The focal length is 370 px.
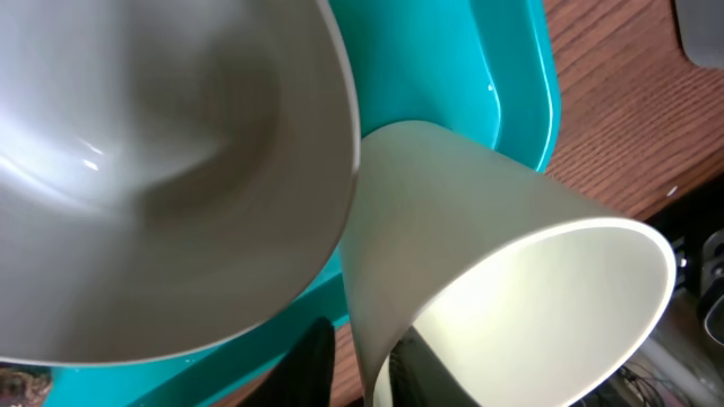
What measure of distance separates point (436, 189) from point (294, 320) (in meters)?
0.117

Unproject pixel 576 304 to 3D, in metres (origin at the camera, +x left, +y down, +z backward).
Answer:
(-0.066, 0.031, -0.113)

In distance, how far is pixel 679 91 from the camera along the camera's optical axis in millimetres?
166

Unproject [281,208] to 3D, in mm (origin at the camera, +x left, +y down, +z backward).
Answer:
(24, 1, -108)

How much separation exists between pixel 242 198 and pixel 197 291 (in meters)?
0.031

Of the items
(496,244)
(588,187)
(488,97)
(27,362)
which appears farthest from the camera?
(588,187)

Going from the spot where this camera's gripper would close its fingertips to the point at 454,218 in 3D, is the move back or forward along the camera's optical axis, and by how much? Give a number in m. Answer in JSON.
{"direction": "back", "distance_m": 0.022}

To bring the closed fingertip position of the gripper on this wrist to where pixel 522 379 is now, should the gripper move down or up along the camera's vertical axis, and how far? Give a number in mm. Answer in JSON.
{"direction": "down", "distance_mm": 23}

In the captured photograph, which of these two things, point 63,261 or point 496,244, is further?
point 63,261

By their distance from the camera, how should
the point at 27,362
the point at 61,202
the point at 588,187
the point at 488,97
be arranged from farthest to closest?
the point at 588,187, the point at 488,97, the point at 61,202, the point at 27,362

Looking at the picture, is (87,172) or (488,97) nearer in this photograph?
(87,172)

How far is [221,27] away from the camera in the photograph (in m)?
0.098

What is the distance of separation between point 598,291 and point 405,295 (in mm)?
73

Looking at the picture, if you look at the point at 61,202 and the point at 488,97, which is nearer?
the point at 61,202

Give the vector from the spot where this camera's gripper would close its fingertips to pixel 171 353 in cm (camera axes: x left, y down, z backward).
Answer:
(5.1, 0.6, -0.3)

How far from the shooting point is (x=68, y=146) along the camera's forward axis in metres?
0.107

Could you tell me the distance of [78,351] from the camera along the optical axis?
96 mm

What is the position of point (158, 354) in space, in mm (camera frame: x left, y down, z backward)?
(55, 40, -98)

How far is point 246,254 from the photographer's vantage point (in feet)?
0.363

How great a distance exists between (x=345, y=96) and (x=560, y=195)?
0.046 meters

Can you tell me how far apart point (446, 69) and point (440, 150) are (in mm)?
43

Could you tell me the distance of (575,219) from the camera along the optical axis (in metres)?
0.062

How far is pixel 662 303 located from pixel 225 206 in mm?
126

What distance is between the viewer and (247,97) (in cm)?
11.0

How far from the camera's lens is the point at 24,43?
0.091m

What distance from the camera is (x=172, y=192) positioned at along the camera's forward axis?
12.2 cm

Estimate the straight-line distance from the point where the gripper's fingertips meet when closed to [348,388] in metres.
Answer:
0.150
